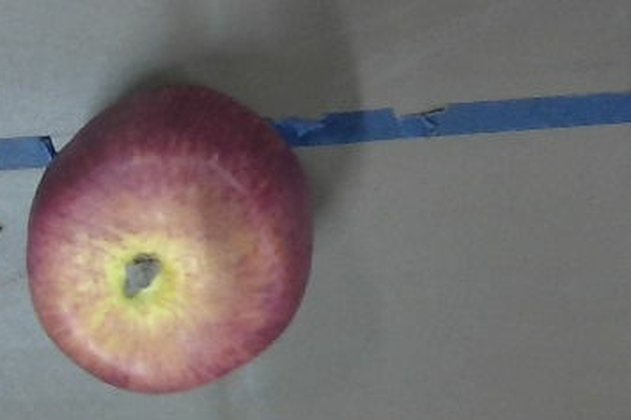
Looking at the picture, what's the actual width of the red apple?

7.3cm.

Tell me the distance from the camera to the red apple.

18.8cm.

